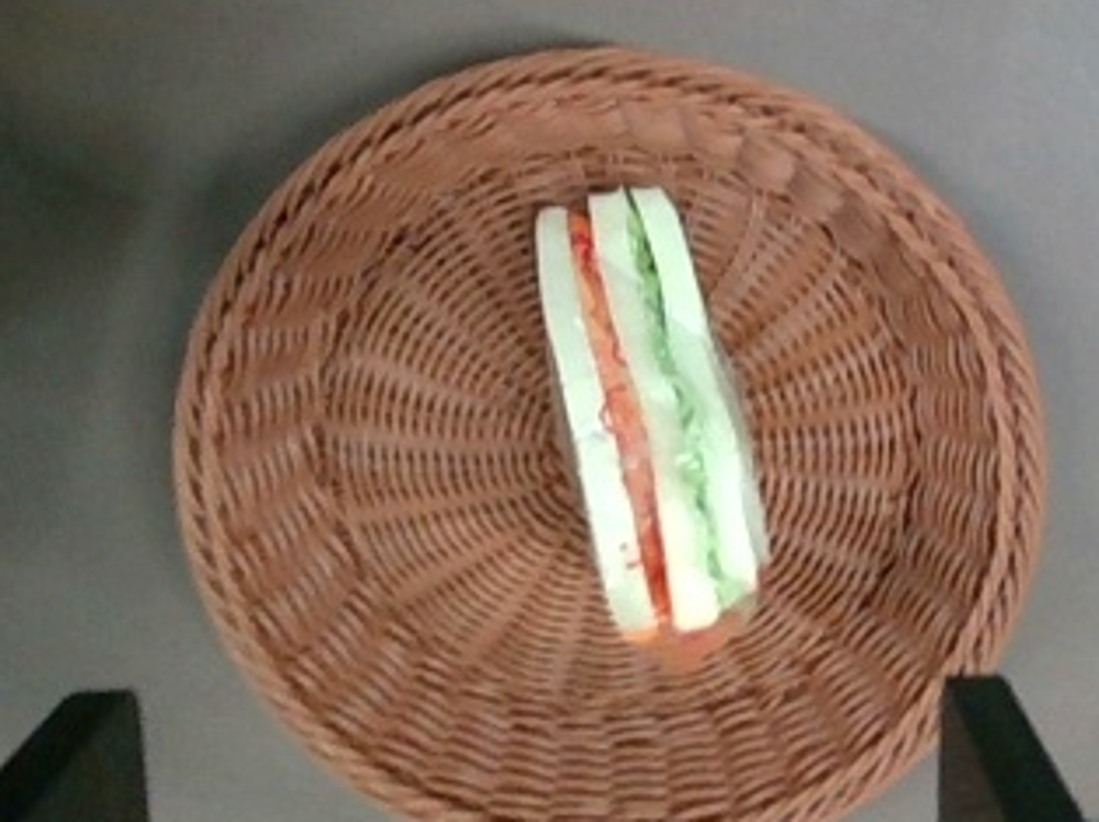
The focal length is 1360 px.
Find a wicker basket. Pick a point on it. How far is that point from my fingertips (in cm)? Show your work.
Where the fingertips would meet: pixel (629, 683), depth: about 16.3 cm
Wicker basket: pixel (355, 512), depth: about 50.0 cm
Ahead = object depth - fingertip depth = 50.0 - 16.3 = 33.7 cm
Right of the fingertips: about -12.6 cm
Down from the fingertips: about 4.5 cm
Straight-line distance = sqrt(ahead^2 + right^2 + down^2) = sqrt(33.7^2 + (-12.6)^2 + 4.5^2) = 36.3 cm
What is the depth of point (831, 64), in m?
0.481
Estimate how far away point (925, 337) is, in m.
0.467
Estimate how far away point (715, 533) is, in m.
0.388
